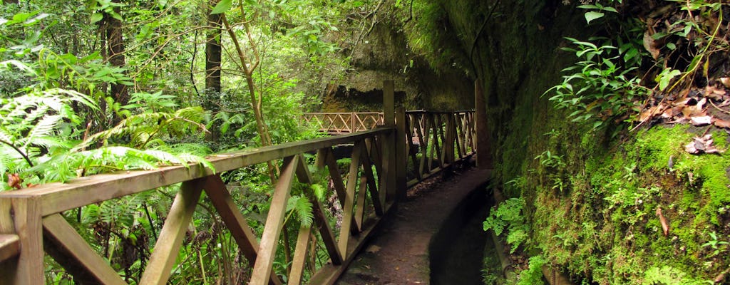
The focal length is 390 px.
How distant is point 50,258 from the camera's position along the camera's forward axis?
5.10 ft

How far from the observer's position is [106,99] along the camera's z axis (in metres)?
2.24

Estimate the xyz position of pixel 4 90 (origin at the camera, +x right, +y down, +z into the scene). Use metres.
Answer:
(-4.72, -0.68, 5.12)

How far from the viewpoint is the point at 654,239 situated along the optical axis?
1743 mm

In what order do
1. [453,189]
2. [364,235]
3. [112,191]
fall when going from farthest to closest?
[453,189] > [364,235] > [112,191]

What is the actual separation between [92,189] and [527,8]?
4.09m

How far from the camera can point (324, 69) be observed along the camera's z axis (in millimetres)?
10383

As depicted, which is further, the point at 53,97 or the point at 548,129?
the point at 548,129

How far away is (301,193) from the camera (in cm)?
267

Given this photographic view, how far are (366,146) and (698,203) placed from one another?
2.97 metres

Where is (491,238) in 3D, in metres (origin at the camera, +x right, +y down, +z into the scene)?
(1.53, 1.16, 4.72)

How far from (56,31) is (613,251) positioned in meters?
6.71

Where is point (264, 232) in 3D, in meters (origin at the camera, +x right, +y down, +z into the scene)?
(-0.54, 0.49, 2.11)

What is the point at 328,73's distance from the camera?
38.8 ft

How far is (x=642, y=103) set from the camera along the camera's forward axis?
2.19 m

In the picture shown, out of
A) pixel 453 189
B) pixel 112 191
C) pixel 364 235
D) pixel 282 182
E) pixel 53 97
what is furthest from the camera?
pixel 453 189

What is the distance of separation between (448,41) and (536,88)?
118 inches

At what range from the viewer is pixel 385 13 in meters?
9.59

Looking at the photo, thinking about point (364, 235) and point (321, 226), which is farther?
point (364, 235)

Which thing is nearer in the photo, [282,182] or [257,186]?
[282,182]

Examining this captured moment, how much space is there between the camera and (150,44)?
571 cm

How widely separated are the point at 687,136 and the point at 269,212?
6.86 feet

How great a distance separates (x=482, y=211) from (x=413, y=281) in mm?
3297
